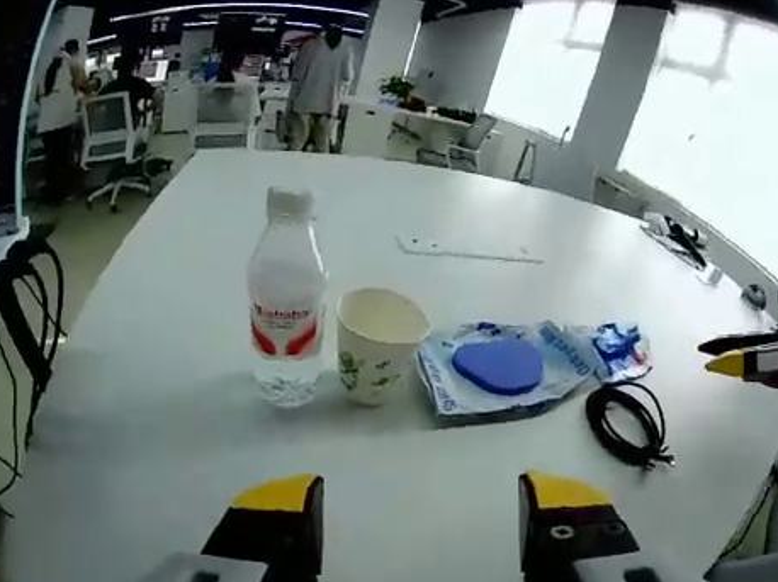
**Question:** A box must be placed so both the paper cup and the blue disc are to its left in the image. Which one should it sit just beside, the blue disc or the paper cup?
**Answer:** the blue disc

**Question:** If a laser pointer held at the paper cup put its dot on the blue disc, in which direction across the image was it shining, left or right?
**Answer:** right

